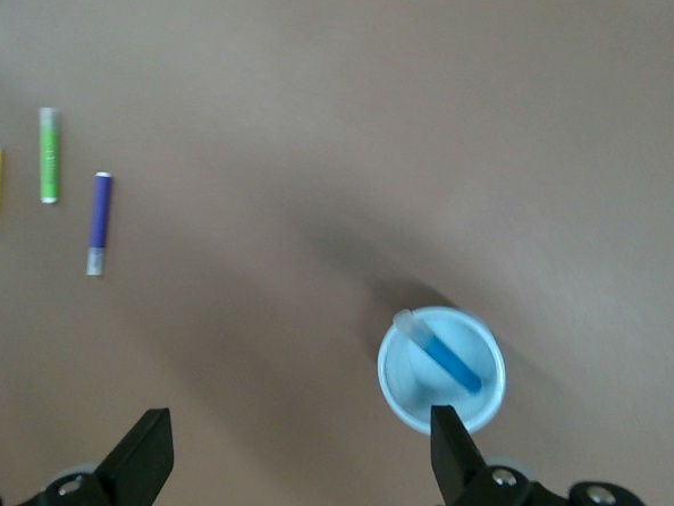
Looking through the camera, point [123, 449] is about 11.9 cm away.
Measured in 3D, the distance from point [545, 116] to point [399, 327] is 23.3 cm.
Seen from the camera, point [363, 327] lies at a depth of 43.5 cm.
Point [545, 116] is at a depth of 38.9 cm.
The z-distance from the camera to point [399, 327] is 32.3 cm.
